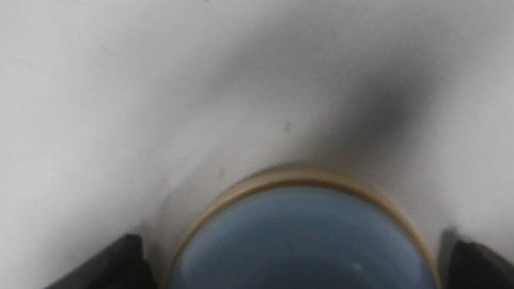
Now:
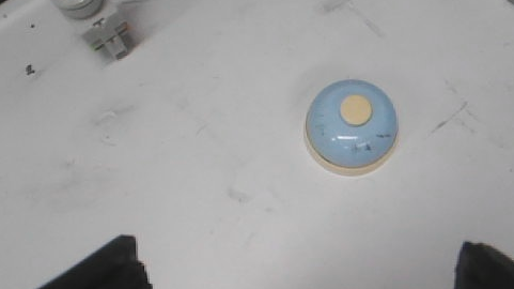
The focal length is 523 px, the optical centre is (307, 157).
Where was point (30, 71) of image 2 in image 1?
out of view
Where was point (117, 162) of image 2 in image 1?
out of view
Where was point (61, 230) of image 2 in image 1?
out of view
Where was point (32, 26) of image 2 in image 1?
out of view
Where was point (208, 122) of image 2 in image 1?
out of view
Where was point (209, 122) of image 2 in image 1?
out of view
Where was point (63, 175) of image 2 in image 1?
out of view
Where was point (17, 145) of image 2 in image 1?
out of view
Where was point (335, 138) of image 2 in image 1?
out of view
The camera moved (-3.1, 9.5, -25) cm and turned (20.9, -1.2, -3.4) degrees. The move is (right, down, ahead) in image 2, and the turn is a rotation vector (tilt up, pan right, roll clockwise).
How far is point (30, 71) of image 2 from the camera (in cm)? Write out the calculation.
Match in image 1: out of view, so can't triangulate
Estimated depth ≈ 37.1 cm
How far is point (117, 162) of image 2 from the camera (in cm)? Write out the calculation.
Match in image 1: out of view, so can't triangulate
Estimated depth ≈ 35.1 cm
